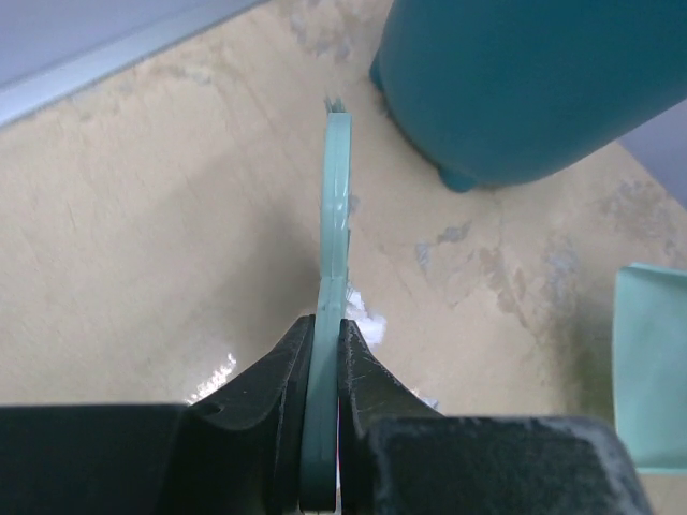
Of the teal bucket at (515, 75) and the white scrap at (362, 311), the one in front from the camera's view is the teal bucket.
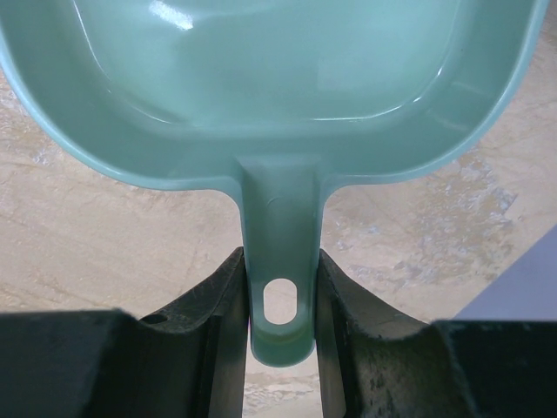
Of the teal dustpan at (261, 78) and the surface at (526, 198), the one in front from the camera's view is the teal dustpan at (261, 78).
